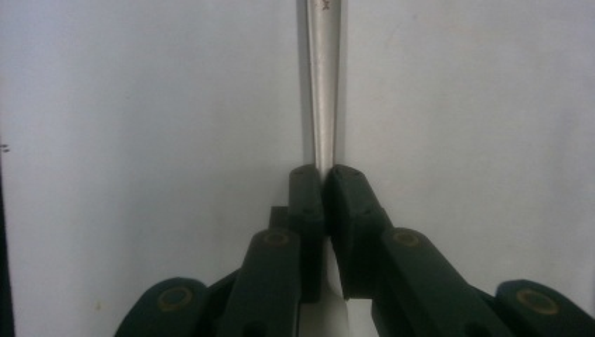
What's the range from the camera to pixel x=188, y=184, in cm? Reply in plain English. The depth of pixel x=188, y=184 is 11.2 cm.
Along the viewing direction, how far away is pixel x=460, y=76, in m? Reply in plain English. Seen from the camera, pixel x=460, y=76 lies at a depth of 0.109 m.
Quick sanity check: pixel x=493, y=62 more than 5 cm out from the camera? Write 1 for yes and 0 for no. 1
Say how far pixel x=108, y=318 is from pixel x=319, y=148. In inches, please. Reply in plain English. In the real scene, pixel x=108, y=318 and pixel x=319, y=148 are separated by 4.1 in, point to point.
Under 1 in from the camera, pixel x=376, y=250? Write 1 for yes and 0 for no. 0
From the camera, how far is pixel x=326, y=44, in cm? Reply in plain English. Looking through the camera, pixel x=326, y=44 is about 9.2 cm away.
